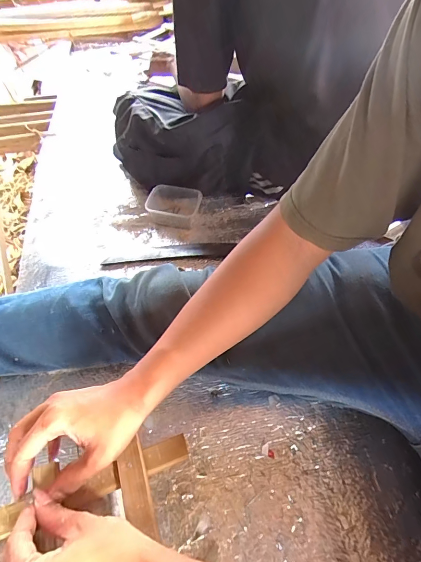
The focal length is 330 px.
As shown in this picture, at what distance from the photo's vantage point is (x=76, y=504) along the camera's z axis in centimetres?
31.3

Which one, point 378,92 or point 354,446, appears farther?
point 354,446

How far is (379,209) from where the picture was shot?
0.285 meters

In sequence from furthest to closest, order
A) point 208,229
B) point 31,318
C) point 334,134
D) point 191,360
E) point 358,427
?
point 208,229 → point 31,318 → point 358,427 → point 191,360 → point 334,134

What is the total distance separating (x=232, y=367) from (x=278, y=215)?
0.612 feet

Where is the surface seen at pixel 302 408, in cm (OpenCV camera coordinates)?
(12.5, 17.5, 45.3)

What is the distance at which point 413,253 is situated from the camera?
11.23 inches

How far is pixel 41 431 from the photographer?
301 mm

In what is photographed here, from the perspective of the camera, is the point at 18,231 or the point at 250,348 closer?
the point at 250,348

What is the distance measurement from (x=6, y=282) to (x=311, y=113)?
1.112 m

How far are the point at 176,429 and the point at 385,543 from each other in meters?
0.264

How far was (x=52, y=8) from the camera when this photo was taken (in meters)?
1.233

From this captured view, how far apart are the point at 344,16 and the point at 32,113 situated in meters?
0.913

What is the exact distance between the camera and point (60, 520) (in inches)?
10.75

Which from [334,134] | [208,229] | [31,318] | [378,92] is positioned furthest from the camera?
[208,229]

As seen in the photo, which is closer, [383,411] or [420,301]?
[420,301]

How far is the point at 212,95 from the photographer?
0.655 meters

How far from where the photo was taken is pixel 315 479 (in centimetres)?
40.3

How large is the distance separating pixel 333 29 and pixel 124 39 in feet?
3.720

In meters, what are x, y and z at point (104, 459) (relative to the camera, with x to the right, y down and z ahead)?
(-0.098, 0.165, 0.308)

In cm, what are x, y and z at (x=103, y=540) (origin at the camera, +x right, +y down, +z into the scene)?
(-8.2, 19.8, 25.2)

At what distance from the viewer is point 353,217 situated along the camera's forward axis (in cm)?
29.6

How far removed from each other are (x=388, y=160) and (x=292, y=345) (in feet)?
0.720
